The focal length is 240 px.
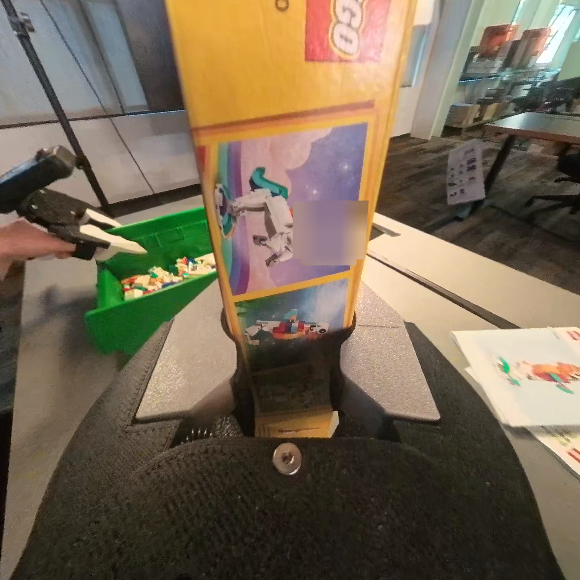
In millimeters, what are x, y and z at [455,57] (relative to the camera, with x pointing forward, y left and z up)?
(3732, -2546, 3565)

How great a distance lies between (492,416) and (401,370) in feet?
0.07

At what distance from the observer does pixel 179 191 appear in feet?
9.09

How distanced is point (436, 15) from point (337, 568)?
19.105ft

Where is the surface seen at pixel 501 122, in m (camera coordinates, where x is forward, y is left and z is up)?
(1.763, -1.530, 1.215)

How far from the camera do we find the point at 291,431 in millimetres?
116

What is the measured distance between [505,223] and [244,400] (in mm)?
2814

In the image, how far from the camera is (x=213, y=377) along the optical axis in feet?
0.23

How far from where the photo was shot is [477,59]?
4040 mm

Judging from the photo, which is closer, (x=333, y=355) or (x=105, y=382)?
(x=333, y=355)

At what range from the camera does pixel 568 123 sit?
1.66m

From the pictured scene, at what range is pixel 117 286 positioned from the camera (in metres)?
0.43

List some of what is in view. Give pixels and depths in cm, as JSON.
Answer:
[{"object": "bin", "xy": [131, 317], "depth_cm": 30.6}, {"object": "tall yellow lego box", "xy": [282, 94], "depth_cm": 5.1}]

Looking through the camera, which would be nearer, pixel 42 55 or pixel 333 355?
pixel 333 355

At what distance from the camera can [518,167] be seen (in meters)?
3.13

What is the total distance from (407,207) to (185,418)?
276.1 cm

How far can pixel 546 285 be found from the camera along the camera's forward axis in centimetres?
42.8

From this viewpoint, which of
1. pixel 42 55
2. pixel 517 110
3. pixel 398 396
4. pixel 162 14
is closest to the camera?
pixel 398 396
